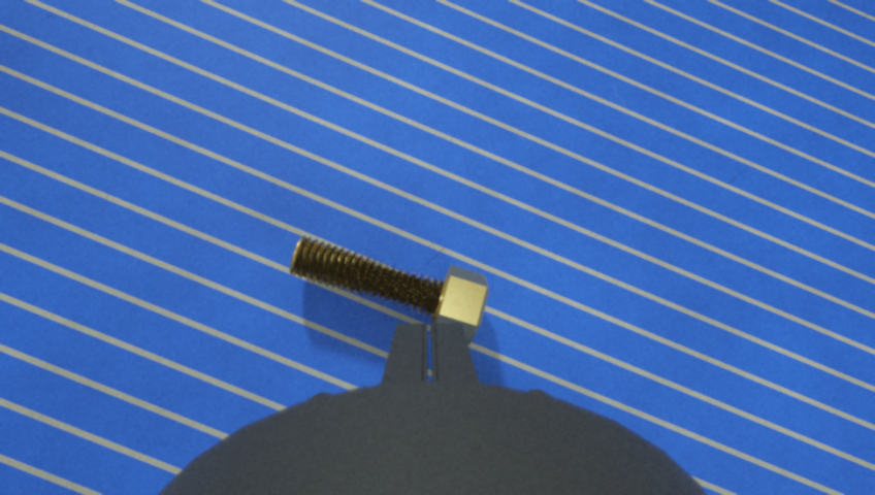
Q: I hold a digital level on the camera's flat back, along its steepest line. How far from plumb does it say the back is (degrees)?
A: 74 degrees
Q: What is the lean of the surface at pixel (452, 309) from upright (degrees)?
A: 90 degrees
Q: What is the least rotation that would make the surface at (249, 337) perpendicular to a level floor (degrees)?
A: 90 degrees
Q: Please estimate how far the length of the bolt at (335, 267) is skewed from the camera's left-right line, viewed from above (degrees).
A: 16 degrees
